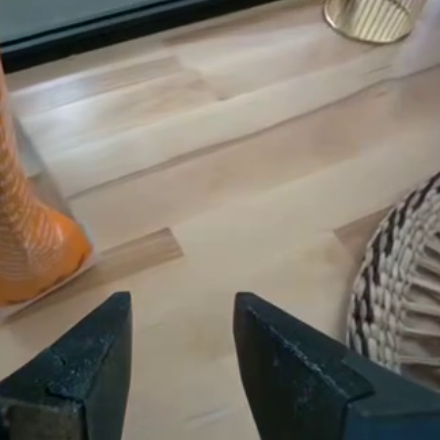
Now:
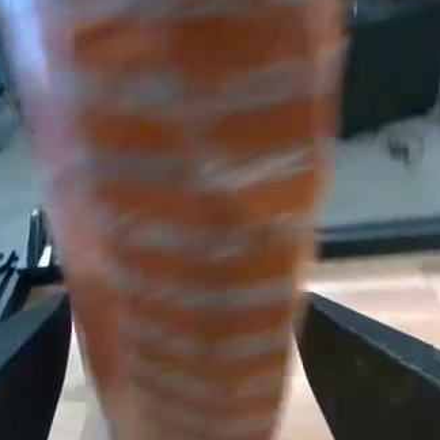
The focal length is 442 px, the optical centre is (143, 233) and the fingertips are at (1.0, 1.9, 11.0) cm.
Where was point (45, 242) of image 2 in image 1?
out of view
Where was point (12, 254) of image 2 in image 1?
out of view
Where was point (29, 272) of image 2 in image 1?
out of view
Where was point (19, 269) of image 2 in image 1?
out of view
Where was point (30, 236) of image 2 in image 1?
out of view
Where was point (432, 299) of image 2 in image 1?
[174, 64]
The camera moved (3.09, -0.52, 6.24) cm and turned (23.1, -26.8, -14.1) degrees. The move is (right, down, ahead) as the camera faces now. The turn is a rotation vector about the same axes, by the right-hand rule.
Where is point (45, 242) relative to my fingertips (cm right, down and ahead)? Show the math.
Match in image 1: out of view, so can't triangulate
Depth by eye ≈ 35.9 cm
Right of the camera = (x - centre x) × depth / focal length = (45 - 143) × 35.9 / 442 = -8.0 cm
Down from the camera = (y - centre y) × depth / focal length = (242 - 233) × 35.9 / 442 = 0.7 cm
Offset = (right, down, depth) - fingertips = (-8.0, 0.7, 35.9) - (1.0, 1.9, 11.0) = (-9.0, -1.2, 24.9) cm
Between the fingers? no
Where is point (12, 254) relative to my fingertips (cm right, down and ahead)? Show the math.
Match in image 1: out of view, so can't triangulate
Depth by eye ≈ 35.3 cm
Right of the camera = (x - centre x) × depth / focal length = (12 - 143) × 35.3 / 442 = -10.5 cm
Down from the camera = (y - centre y) × depth / focal length = (254 - 233) × 35.3 / 442 = 1.7 cm
Offset = (right, down, depth) - fingertips = (-10.5, 1.7, 35.3) - (1.0, 1.9, 11.0) = (-11.5, -0.2, 24.3) cm
Between the fingers? no
